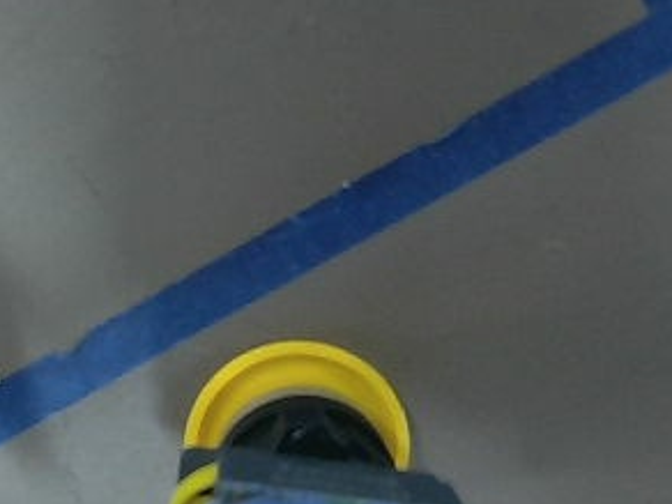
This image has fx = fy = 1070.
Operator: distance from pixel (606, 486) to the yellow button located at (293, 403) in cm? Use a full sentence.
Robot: The straight-line distance between pixel (606, 486) and the yellow button located at (293, 403) is 6.6 cm.
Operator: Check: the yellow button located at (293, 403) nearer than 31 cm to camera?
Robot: yes
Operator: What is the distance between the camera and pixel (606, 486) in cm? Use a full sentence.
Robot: The range from the camera to pixel (606, 486) is 20.0 cm.
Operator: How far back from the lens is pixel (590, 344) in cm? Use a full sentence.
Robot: From the lens, pixel (590, 344) is about 19.4 cm away.
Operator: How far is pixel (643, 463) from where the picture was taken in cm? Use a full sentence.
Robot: The picture puts pixel (643, 463) at a depth of 20.0 cm.
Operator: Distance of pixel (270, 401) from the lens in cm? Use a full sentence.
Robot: The picture puts pixel (270, 401) at a depth of 17.6 cm.
